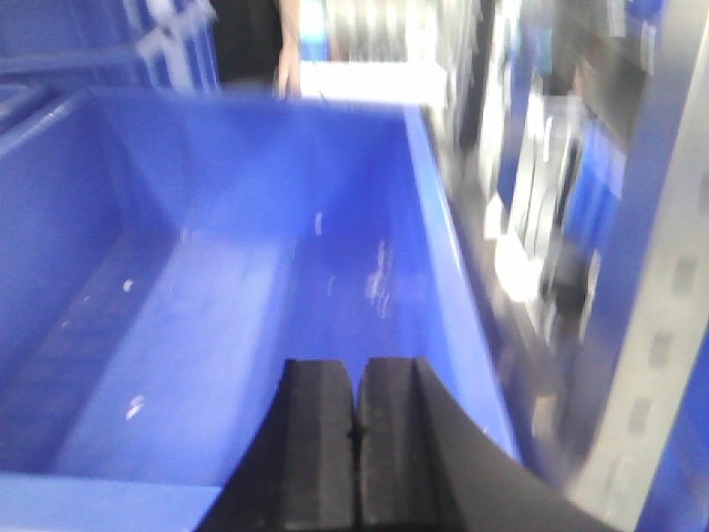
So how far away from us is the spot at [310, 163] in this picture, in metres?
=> The spot at [310, 163] sits about 0.61 m away.
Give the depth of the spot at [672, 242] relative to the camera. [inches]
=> It's 12 in away.
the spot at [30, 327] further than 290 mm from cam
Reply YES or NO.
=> YES.
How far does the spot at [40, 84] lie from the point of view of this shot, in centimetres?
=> 57 cm.
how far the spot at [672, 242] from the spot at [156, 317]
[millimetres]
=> They're about 430 mm apart.
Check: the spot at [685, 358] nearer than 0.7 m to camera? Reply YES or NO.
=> YES.
